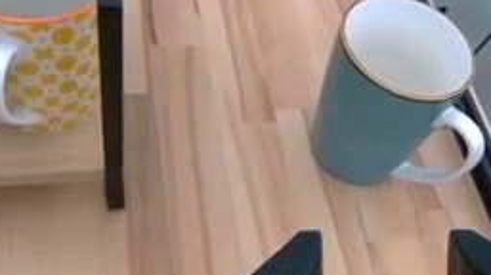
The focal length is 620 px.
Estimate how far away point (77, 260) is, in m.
0.39
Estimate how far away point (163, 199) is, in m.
0.43
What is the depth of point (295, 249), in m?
0.10
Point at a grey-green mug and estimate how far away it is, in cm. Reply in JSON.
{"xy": [390, 92], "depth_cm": 38.5}
